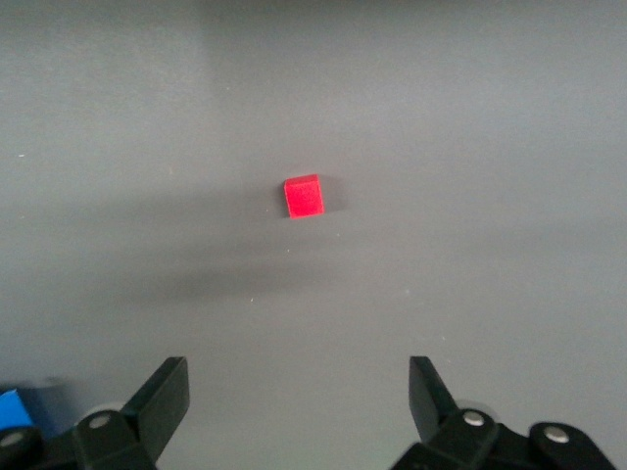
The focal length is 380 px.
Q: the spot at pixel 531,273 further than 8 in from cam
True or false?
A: true
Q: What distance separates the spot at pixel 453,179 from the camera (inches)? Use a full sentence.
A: The spot at pixel 453,179 lies at roughly 16.3 in from the camera.
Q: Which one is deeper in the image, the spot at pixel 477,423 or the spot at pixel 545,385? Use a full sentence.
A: Of the spot at pixel 545,385 and the spot at pixel 477,423, the camera is farther from the spot at pixel 545,385.
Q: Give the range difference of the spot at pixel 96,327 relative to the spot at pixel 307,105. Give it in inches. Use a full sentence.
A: The front-to-back separation from the spot at pixel 307,105 back to the spot at pixel 96,327 is 2.9 in.
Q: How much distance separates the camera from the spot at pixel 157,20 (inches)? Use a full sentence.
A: The spot at pixel 157,20 appears at a camera distance of 13.9 in.
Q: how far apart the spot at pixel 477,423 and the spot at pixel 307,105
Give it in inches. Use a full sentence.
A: The straight-line distance between the spot at pixel 477,423 and the spot at pixel 307,105 is 13.5 in.
